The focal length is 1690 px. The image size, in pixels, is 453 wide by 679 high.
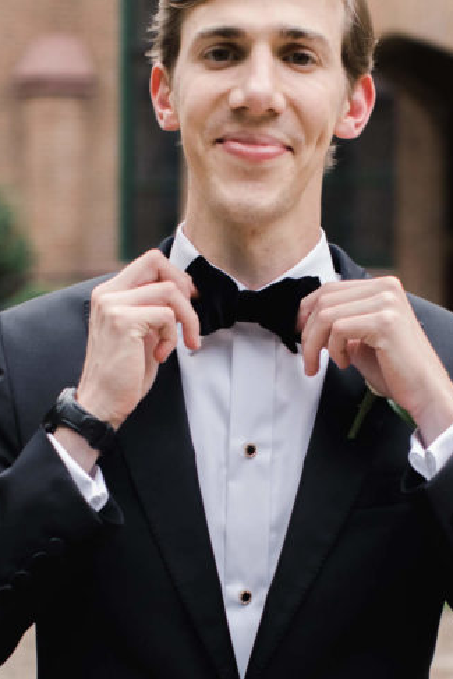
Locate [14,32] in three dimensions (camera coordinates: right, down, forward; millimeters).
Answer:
(-2828, -4075, 22910)

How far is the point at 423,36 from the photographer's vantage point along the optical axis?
16285 millimetres

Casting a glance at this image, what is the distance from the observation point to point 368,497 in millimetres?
1910

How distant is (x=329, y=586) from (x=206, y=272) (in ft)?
1.25

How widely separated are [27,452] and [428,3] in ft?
49.0

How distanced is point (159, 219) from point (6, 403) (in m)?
20.9

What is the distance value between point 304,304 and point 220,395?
0.64ft

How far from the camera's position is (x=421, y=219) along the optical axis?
18.3 m

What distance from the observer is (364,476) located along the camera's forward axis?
1909mm

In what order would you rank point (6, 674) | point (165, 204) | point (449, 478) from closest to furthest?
1. point (449, 478)
2. point (6, 674)
3. point (165, 204)

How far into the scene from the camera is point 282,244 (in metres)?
1.94

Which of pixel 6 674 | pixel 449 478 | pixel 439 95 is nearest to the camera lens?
pixel 449 478

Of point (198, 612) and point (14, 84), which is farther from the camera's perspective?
point (14, 84)

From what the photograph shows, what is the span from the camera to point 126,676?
1.86m

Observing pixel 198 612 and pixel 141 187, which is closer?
pixel 198 612

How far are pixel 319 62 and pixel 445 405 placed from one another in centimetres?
41

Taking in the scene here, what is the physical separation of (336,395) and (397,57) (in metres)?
16.1

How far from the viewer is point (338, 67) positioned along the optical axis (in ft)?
6.36

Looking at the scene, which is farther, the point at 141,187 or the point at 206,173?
the point at 141,187

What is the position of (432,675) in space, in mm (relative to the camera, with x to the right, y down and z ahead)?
(882, 1432, 7128)

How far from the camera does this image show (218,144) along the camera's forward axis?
1.89 meters

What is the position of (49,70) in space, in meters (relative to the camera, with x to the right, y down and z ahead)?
(-2.31, -3.50, 22.38)

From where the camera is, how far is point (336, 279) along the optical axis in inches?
78.7
